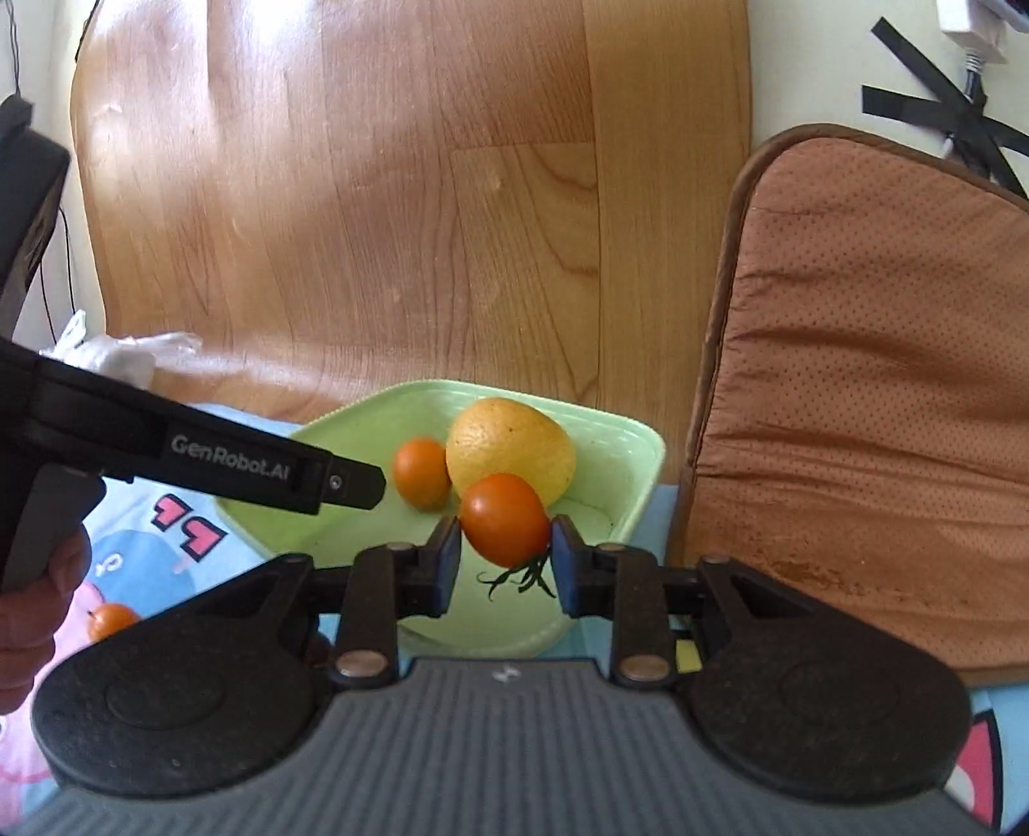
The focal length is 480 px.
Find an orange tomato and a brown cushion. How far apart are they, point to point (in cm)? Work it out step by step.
Orange tomato: pixel (501, 515), depth ~ 13.3 cm
Brown cushion: pixel (859, 451), depth ~ 23.5 cm
Difference across the image ~ 21.8 cm
Depth difference = 23.5 - 13.3 = 10.2 cm
Total distance = sqrt(difference across the image**2 + depth difference**2) = sqrt(21.8**2 + 10.2**2) = 24.1 cm
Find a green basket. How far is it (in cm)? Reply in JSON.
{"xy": [619, 451], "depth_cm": 24.0}
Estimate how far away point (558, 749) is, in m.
0.043
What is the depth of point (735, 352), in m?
0.254
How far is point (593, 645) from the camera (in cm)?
17.0
